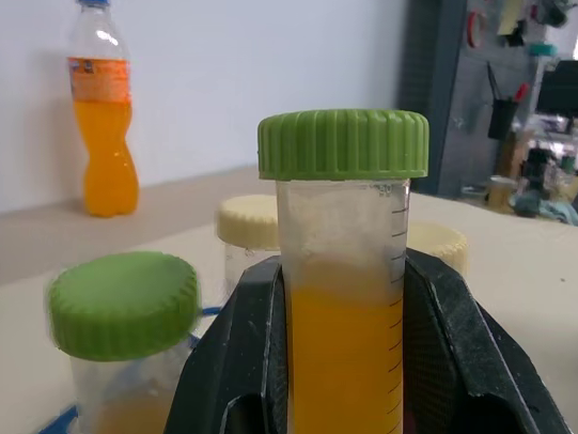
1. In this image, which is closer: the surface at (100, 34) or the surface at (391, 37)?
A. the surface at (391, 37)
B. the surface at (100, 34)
B
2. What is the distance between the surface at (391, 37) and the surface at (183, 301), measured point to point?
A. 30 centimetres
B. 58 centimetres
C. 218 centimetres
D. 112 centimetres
D
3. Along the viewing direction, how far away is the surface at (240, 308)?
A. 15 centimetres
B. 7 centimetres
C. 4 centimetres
B
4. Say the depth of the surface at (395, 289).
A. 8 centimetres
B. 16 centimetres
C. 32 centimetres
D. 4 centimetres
A
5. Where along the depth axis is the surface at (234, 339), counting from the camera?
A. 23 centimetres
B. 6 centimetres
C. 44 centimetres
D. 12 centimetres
B
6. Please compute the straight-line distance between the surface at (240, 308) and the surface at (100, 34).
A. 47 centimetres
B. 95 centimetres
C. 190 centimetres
A
